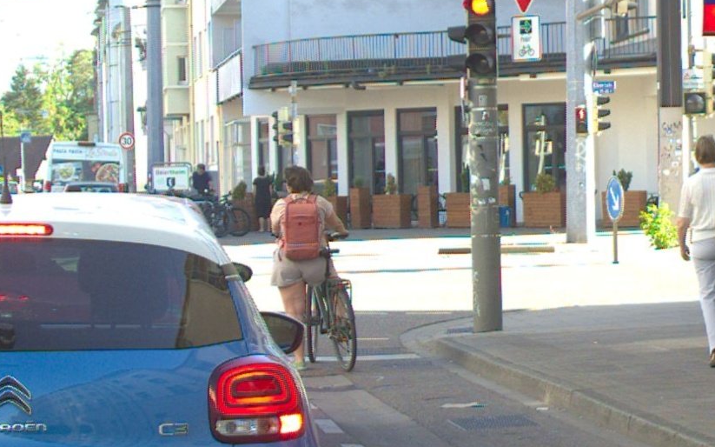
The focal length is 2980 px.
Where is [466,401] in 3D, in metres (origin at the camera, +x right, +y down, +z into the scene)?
(0.75, 1.22, 20.52)

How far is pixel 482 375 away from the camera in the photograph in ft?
76.2

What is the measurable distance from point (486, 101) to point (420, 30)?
14.7 feet

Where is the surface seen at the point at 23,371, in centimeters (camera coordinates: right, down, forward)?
(-84, 37, 753)

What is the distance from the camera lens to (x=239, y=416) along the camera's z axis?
772 cm

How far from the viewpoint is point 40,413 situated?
7446 mm

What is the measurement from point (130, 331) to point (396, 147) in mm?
70005

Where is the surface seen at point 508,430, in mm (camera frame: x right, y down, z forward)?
(926, 1255, 18172)

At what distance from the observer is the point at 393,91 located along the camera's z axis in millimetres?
77416

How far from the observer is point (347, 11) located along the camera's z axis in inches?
3079

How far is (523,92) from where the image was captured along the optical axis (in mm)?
73953

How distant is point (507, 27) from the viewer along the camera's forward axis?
78749 millimetres

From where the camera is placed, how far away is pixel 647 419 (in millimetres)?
17580

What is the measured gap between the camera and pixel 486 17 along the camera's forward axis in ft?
258
